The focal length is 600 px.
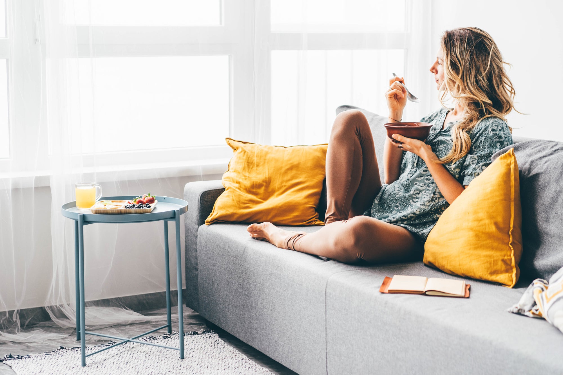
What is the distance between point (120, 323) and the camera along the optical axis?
100.0 inches

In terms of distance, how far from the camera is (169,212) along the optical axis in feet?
6.89

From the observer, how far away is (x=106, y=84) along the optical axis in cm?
265

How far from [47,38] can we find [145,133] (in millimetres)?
584

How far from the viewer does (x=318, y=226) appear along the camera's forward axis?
2.38 m

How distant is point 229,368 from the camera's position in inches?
82.2

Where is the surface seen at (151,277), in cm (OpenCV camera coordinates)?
(-61, 42, 281)

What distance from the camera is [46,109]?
8.21 ft

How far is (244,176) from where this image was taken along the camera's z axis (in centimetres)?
247

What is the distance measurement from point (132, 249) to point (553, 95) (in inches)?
78.5

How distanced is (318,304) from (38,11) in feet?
5.59

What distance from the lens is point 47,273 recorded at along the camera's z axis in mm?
2607

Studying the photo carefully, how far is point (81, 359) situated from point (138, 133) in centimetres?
106

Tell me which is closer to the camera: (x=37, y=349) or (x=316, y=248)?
(x=316, y=248)

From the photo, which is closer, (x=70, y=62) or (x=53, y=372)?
(x=53, y=372)

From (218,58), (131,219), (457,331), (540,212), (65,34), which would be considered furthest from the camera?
(218,58)

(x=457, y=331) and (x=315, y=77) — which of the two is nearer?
(x=457, y=331)

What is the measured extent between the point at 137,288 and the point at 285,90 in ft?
3.90

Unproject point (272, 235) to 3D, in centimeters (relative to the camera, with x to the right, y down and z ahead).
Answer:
(-3, 17, 212)

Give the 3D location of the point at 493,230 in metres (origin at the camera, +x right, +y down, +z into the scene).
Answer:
(0.59, 0.12, 1.67)

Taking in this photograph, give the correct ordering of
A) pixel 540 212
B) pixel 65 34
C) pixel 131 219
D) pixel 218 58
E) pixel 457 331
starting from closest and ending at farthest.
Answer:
pixel 457 331 → pixel 540 212 → pixel 131 219 → pixel 65 34 → pixel 218 58

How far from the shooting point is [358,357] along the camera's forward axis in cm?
162

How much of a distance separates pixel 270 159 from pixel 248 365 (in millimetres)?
844
